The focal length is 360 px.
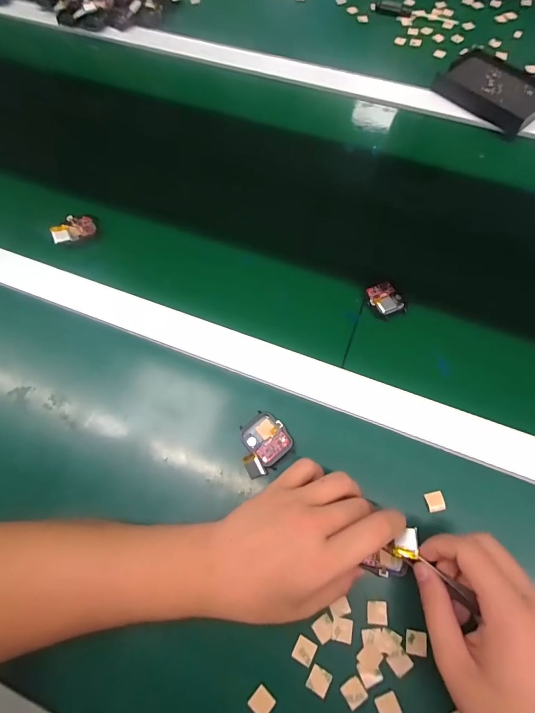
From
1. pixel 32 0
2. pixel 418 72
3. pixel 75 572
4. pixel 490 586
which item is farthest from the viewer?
pixel 32 0

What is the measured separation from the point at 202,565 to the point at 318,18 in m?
0.79

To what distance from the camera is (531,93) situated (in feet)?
1.56

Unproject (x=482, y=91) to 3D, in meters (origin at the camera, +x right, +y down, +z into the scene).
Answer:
(0.290, -0.357, 0.480)

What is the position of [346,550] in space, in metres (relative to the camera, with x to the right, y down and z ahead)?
(0.052, 0.128, 0.235)

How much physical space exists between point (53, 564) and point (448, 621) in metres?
0.28

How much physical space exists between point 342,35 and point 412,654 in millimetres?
806

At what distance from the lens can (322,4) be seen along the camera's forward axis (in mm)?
592

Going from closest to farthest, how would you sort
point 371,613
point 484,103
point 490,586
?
point 490,586 → point 371,613 → point 484,103

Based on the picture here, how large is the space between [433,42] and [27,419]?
2.483ft

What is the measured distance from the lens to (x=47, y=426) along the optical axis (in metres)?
0.35

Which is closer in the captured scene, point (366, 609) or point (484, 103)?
point (366, 609)

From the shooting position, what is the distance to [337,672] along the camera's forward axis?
272 millimetres

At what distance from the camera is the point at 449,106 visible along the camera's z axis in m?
0.49

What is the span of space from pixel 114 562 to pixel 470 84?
2.252 feet

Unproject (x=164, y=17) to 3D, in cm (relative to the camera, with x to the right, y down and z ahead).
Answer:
(-16.6, -54.7, 57.3)

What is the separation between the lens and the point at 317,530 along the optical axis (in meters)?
0.24

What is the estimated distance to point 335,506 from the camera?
26.0 centimetres

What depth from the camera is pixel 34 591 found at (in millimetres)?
248

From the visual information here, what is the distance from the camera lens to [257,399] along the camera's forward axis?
82.2cm

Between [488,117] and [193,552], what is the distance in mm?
618

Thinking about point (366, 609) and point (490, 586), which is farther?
point (366, 609)

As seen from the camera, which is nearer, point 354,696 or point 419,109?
point 354,696
